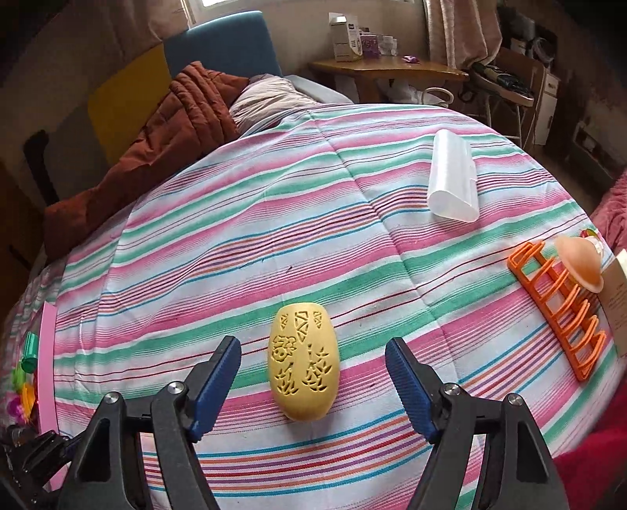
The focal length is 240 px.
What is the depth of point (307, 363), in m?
0.123
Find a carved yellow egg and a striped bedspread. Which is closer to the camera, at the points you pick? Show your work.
Carved yellow egg: pixel (303, 355), depth ≈ 12.6 cm
Striped bedspread: pixel (312, 208), depth ≈ 23.0 cm
Comparison: 12.6 < 23.0
Closer to the camera: carved yellow egg
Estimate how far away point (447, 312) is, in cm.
14.7
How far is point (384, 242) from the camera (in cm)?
19.1
